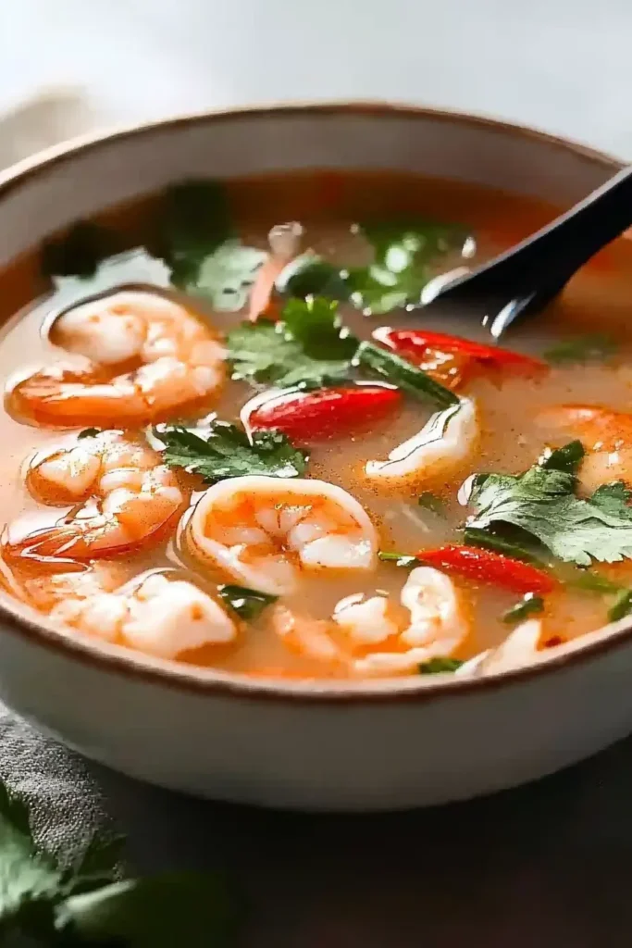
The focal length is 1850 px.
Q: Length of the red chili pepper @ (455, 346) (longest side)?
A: around 0.041 metres
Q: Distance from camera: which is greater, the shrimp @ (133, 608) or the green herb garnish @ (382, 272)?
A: the green herb garnish
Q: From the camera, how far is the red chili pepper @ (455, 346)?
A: around 0.437 metres
